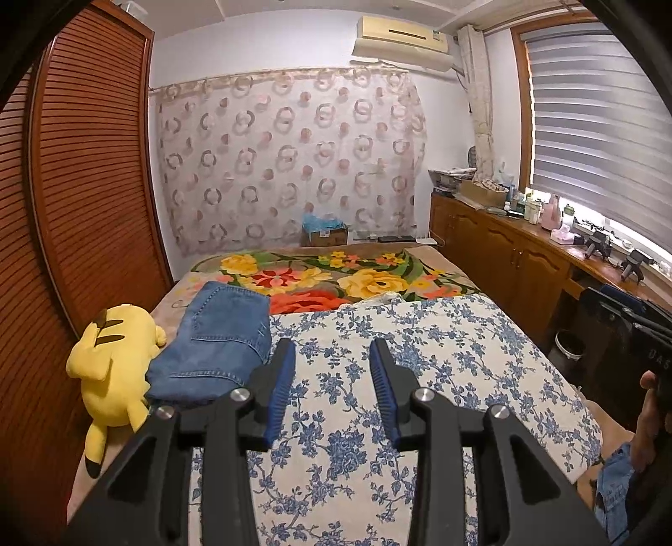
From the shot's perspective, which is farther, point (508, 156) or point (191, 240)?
point (191, 240)

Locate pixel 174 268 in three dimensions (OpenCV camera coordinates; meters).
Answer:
(-1.497, -0.099, 2.119)

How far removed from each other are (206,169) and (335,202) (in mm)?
1134

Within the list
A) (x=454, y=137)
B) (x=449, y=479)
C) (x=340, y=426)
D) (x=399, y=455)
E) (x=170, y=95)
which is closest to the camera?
(x=449, y=479)

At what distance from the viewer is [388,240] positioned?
86.20 inches

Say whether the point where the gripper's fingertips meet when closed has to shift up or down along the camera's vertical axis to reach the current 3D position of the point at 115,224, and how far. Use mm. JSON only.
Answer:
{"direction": "up", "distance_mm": 251}

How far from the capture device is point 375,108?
1.78 meters

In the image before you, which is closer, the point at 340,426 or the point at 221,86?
the point at 340,426

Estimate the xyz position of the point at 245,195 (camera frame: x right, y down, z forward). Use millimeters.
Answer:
(-714, -688, 1957)

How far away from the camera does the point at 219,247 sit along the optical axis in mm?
2109

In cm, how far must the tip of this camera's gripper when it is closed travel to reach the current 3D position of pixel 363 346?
31.0

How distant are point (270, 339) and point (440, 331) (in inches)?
12.05

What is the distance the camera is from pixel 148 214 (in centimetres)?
100.1

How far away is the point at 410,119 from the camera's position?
1850 millimetres

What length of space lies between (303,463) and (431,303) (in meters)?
0.41

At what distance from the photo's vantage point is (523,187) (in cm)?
150.7

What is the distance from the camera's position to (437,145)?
202.0 centimetres

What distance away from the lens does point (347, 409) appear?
31.4cm

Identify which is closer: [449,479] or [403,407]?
[449,479]

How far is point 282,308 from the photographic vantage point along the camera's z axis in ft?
3.30

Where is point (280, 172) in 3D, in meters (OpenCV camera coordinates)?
(-0.422, -0.856, 1.933)

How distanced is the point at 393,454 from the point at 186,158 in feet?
7.48

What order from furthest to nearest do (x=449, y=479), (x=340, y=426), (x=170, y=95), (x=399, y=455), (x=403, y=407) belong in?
1. (x=170, y=95)
2. (x=340, y=426)
3. (x=399, y=455)
4. (x=403, y=407)
5. (x=449, y=479)

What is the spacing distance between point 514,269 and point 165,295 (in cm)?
201.7

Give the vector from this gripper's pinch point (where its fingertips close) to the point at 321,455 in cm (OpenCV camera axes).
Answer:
(-1.4, 17.3, 12.3)

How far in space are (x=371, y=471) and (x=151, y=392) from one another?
291 mm

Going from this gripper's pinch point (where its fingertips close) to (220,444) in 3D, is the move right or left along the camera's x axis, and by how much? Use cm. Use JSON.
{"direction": "left", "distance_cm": 3.1}
